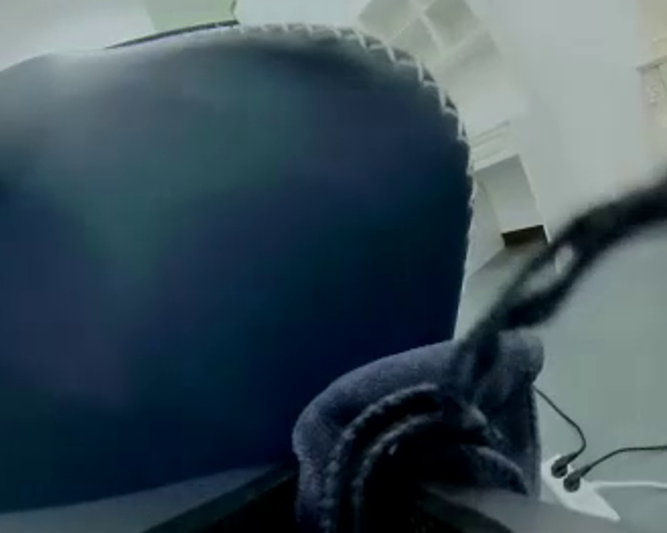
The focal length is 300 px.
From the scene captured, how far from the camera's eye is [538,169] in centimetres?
131.6

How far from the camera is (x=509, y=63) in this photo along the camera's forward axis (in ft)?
4.72

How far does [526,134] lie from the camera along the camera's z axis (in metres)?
1.30

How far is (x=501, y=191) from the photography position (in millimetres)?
1978

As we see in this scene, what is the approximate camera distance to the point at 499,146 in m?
1.29

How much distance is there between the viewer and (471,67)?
1652 millimetres

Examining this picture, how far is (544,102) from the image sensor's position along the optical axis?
4.742ft

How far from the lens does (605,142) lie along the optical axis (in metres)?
1.29
